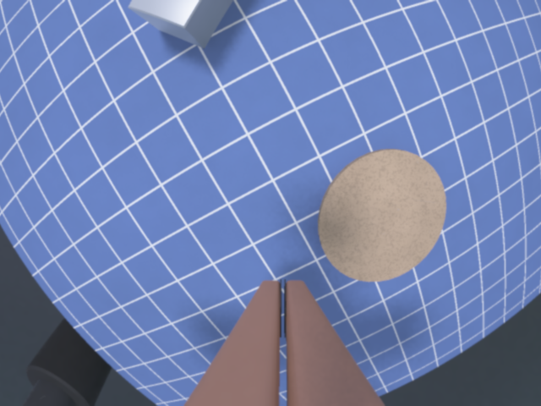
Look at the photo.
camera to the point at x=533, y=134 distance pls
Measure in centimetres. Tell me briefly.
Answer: Roughly 15.0 cm.
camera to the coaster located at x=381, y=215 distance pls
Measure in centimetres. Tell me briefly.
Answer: Roughly 16.2 cm.
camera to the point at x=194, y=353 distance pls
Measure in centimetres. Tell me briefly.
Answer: Roughly 19.9 cm.
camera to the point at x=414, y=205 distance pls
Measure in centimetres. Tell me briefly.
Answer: Roughly 16.0 cm.
